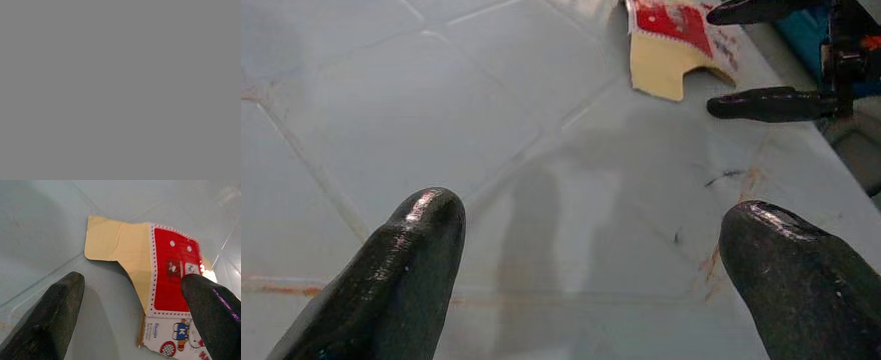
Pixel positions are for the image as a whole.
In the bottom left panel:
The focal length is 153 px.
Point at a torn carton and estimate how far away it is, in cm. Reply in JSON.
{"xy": [158, 277], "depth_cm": 11.8}
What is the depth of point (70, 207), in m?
0.12
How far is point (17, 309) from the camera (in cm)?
8.9
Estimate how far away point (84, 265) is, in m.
0.12
